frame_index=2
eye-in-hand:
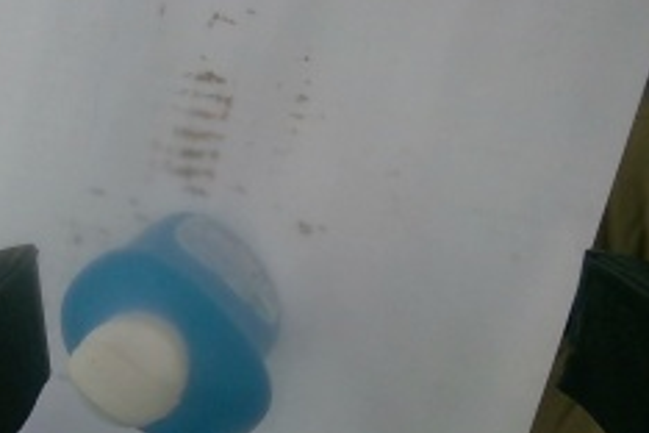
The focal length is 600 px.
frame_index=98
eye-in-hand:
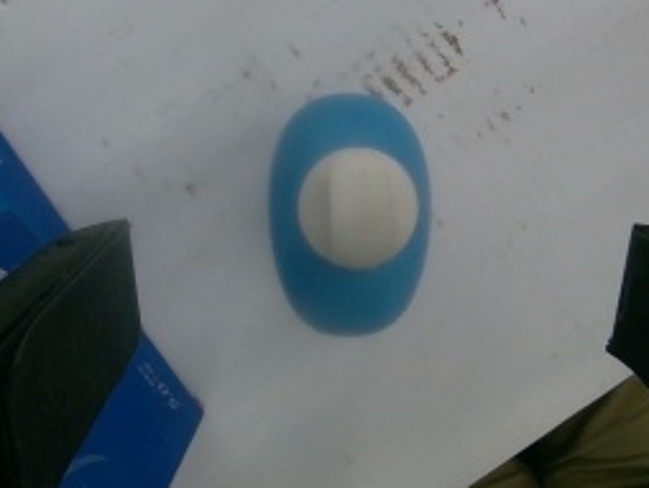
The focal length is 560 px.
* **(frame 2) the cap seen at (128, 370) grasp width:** 3cm
